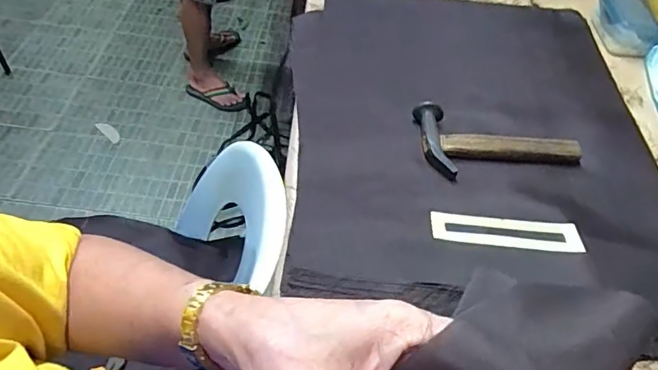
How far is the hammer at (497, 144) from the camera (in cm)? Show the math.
Opposite edges: (412, 114), (580, 160)
Real size across the line of sight ≈ 22.7 cm
Size in pixels = √((580 - 412)² + (160 - 114)²) = 174 px
Focal length ≈ 490 px
Depth = focal length × real size / size in pixels = 490 × 22.7 / 174 = 63.9 cm
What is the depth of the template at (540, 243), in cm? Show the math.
Opposite edges: (430, 226), (581, 239)
Real size across the line of sight ≈ 16.5 cm
Size in pixels = √((581 - 430)² + (239 - 226)²) = 152 px
Depth = focal length × real size / size in pixels = 490 × 16.5 / 152 = 53.2 cm
